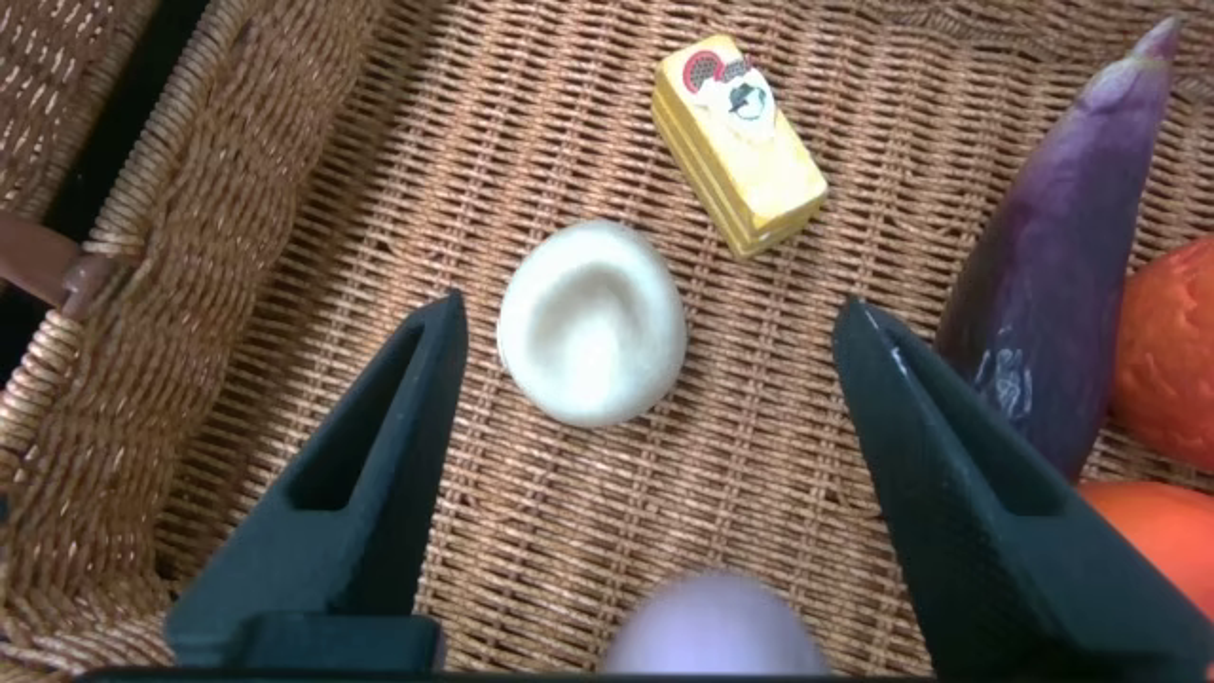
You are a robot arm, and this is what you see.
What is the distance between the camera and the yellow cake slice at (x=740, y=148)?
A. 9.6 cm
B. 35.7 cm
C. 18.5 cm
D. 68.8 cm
C.
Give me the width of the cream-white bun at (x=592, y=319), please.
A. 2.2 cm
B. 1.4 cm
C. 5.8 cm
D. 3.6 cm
C.
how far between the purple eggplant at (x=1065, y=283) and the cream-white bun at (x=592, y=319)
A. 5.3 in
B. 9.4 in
A.
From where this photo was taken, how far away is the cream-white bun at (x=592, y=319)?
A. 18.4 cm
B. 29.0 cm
A.
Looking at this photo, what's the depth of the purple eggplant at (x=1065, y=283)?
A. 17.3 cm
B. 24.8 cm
A.
